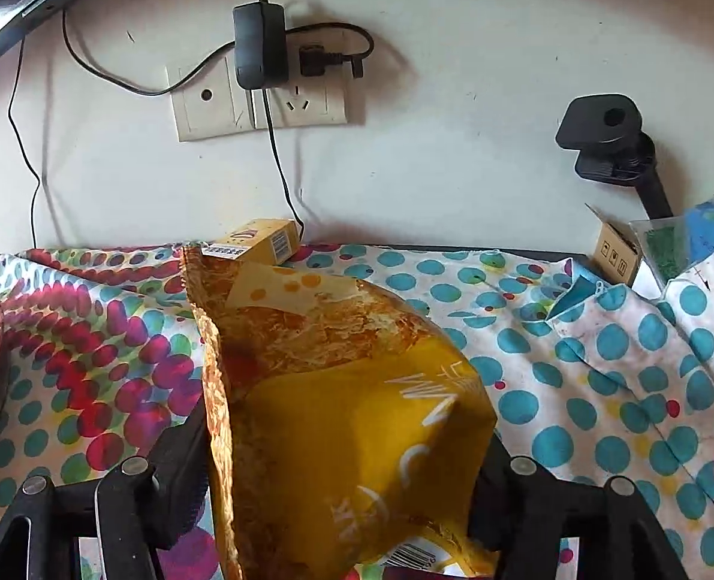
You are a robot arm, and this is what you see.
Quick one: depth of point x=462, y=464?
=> 76 mm.
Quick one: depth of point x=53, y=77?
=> 270 mm.
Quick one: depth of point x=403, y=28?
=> 248 mm.
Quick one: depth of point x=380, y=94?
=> 283 mm.
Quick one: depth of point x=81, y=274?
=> 343 mm.
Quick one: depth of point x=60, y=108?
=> 293 mm.
